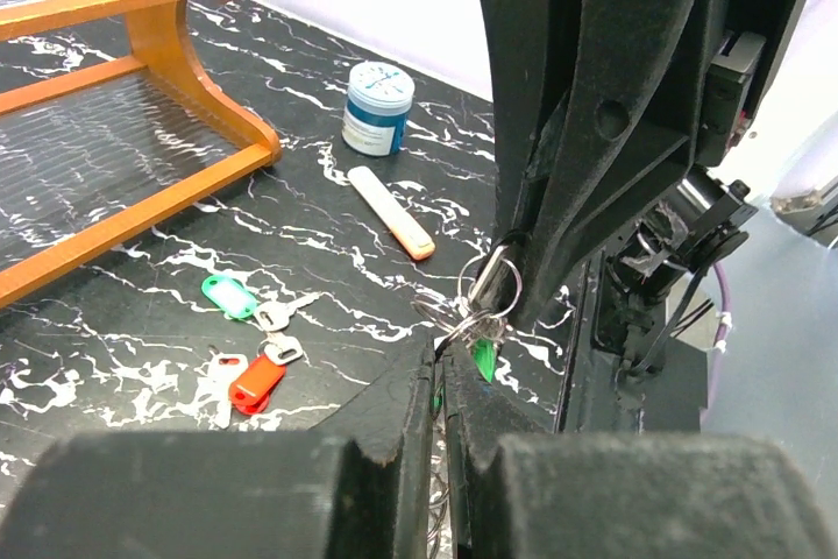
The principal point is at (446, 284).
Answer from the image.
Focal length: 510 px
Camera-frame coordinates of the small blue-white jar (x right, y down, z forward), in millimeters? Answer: (-65, -170, 483)
